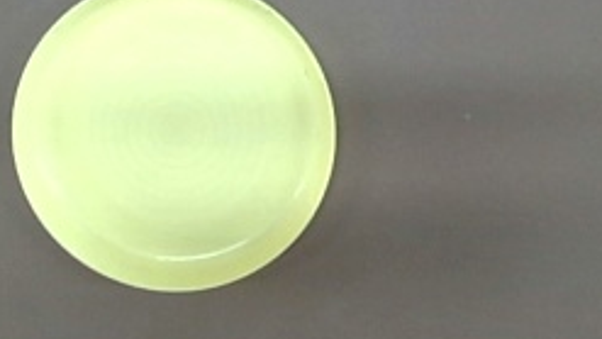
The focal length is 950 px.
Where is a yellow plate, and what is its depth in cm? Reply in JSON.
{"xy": [174, 135], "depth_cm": 55.7}
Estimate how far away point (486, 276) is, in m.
0.571
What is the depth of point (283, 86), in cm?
55.2
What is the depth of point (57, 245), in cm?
57.0
